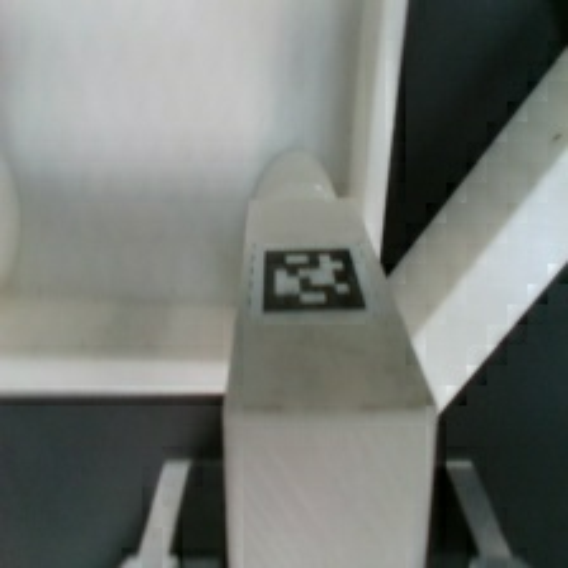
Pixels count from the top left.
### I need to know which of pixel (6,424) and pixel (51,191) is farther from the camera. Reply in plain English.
That's pixel (6,424).

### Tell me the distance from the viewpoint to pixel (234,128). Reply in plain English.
Roughly 14cm.

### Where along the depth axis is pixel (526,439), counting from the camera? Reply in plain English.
Looks like 18cm.

